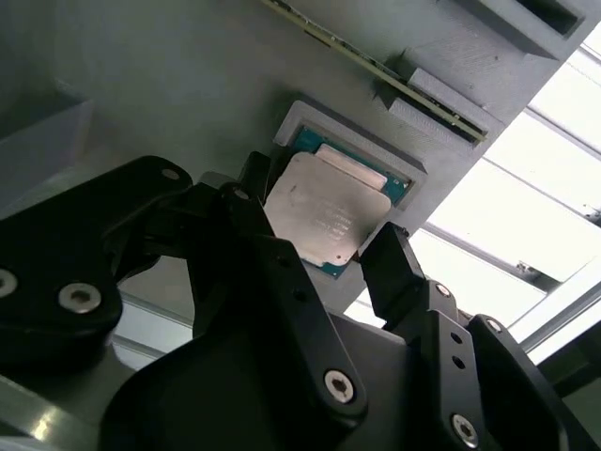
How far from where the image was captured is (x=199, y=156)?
0.498 ft

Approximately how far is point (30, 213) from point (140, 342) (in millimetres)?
174

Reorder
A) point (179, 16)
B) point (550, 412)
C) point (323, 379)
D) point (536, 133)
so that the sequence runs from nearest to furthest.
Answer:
point (323, 379)
point (550, 412)
point (179, 16)
point (536, 133)

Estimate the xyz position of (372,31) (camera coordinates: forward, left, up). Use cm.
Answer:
(12.5, -2.5, 6.5)

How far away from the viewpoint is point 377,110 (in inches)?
5.45

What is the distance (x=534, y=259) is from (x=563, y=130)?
0.064m

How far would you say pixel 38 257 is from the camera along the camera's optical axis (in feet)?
0.215

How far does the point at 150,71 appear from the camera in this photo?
13.5 cm

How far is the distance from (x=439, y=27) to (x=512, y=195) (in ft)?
0.264

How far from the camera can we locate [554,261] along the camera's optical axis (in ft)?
0.583

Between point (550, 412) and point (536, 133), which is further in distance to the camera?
point (536, 133)

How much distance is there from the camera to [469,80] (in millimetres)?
131

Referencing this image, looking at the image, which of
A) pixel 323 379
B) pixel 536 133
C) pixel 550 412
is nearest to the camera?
pixel 323 379

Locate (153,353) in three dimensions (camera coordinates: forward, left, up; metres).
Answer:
(0.231, 0.091, -0.082)

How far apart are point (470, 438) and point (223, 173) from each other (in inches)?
4.89

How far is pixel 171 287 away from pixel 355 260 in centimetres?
9.6

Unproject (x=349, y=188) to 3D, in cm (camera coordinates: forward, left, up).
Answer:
(14.0, -1.9, 1.3)

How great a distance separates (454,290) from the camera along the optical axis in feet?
0.624

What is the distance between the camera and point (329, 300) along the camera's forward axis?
0.188m

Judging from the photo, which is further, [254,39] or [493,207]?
[493,207]

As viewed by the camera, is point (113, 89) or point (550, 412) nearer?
point (550, 412)

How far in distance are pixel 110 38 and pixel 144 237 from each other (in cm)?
7.7

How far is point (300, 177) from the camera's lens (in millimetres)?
139
